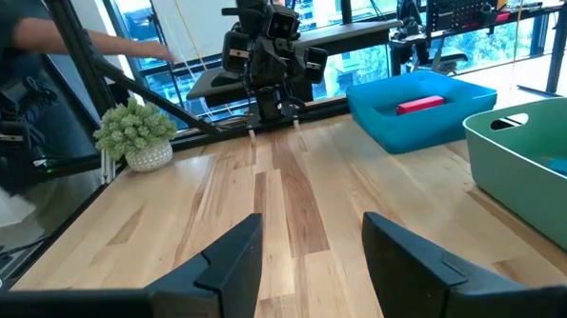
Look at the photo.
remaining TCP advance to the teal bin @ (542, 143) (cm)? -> 28.0 centimeters
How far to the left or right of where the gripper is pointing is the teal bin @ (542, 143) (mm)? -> 312 millimeters right
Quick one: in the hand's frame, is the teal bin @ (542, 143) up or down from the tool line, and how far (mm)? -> 46 millimeters down
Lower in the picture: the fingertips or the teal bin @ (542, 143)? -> the fingertips
